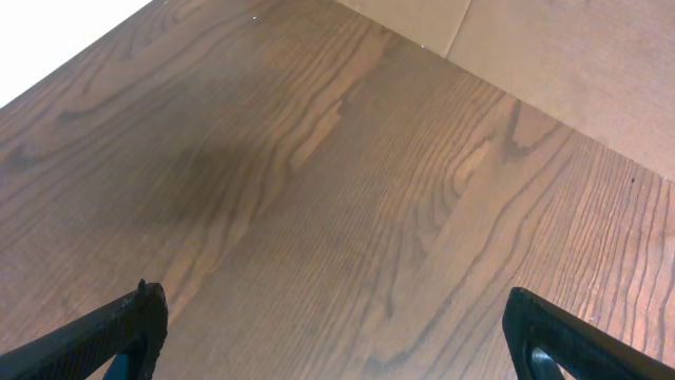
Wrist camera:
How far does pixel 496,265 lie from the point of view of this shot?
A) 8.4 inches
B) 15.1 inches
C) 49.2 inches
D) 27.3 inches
B
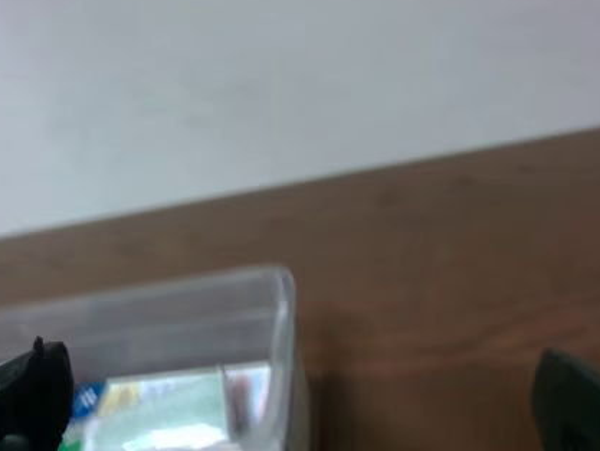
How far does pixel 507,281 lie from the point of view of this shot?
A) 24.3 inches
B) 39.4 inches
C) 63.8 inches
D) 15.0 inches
D
